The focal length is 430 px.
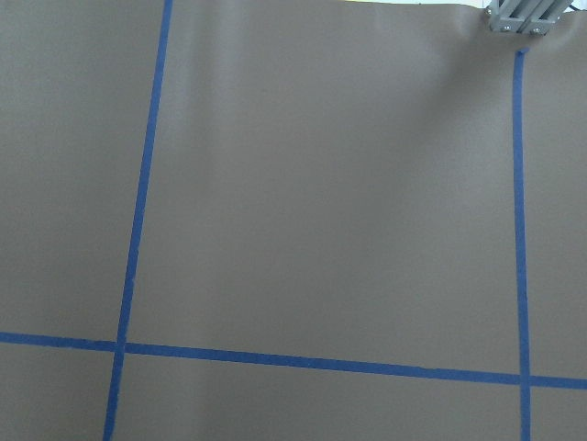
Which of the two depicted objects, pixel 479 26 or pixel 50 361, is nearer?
pixel 50 361

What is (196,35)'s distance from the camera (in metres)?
0.483

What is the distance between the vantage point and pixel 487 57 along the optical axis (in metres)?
0.475

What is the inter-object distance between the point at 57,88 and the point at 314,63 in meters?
0.287

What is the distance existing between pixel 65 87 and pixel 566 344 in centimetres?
59.4

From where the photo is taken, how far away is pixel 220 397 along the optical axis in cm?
41.8

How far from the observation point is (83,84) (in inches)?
18.69

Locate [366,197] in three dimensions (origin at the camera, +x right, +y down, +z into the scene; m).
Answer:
(0.076, -0.027, 0.451)

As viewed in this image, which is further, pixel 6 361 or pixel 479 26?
pixel 479 26

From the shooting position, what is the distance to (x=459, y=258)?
43.9cm

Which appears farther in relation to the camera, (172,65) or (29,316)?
(172,65)

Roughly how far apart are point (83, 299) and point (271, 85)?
0.301 metres

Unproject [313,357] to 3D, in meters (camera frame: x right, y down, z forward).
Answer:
(0.019, 0.134, 0.424)

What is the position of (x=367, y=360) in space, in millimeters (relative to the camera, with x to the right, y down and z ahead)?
(73, 136, 423)

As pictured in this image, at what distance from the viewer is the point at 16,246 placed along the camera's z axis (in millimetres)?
444

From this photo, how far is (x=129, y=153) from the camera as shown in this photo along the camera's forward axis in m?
0.461

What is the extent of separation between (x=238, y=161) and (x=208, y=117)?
6.1 centimetres

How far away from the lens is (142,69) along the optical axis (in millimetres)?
477

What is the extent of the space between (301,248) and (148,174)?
0.182m

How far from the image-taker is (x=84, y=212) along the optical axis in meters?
0.450

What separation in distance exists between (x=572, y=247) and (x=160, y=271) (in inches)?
16.79
